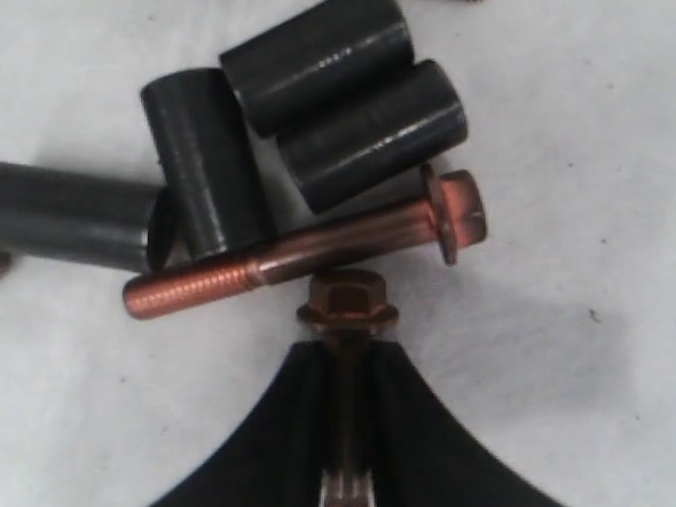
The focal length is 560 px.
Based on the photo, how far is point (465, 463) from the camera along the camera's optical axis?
0.244ft

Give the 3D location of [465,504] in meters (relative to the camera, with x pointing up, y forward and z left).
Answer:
(-0.028, 0.065, -0.014)

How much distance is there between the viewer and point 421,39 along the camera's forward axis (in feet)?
0.38

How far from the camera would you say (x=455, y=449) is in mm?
78

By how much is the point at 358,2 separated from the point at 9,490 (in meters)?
0.13

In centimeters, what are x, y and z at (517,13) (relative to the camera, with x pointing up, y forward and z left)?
(5.0, 11.7, -3.7)

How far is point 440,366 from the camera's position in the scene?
0.415 ft

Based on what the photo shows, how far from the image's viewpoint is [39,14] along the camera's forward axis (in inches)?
4.59

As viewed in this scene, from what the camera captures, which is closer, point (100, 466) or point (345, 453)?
point (345, 453)

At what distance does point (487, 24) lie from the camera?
4.60 inches

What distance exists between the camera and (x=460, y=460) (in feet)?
0.25

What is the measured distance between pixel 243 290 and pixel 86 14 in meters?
0.07

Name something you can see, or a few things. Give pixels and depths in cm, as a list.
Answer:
- sleeves [319, 57]: 10.3 cm
- bolt [348, 307]: 10.7 cm

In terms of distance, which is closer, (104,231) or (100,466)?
(104,231)

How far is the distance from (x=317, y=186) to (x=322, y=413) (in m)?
0.04

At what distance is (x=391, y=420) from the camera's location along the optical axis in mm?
87
